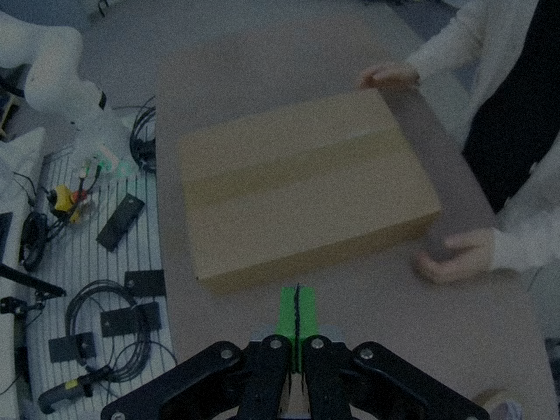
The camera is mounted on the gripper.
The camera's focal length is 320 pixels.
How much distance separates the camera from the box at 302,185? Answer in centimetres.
43.4 cm
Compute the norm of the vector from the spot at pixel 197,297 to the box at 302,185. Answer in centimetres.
24.2 cm
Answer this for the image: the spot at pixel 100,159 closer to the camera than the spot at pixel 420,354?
No
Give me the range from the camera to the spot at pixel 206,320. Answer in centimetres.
47.0 cm
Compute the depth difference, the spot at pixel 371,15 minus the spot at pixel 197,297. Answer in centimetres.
174.4 cm
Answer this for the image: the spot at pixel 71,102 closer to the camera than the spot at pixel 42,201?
Yes
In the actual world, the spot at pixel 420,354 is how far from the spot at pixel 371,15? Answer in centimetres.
269.5 cm
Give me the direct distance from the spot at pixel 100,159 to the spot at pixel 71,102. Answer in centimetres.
21.2 cm
